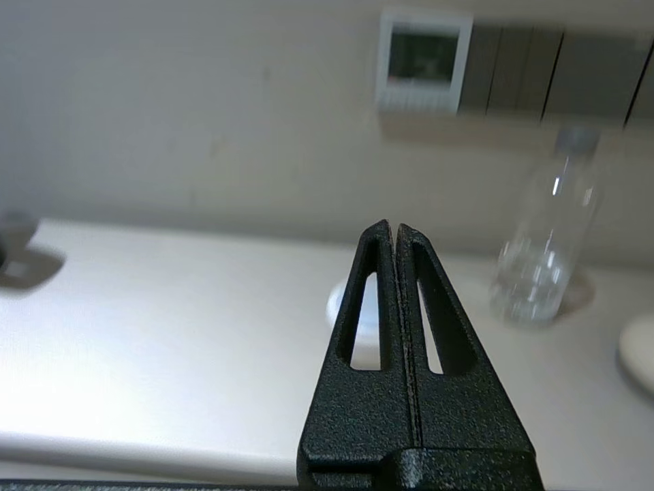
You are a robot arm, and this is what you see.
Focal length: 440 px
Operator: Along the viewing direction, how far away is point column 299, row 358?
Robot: around 39.9 cm
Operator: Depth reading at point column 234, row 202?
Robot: around 55.9 cm
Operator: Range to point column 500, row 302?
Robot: around 45.0 cm
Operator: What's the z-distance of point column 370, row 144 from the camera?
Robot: around 49.0 cm
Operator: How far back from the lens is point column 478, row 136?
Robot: around 46.6 cm
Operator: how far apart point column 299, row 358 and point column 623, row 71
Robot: around 40.2 cm
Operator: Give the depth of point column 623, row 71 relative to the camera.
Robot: around 39.6 cm
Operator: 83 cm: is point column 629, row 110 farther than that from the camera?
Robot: no
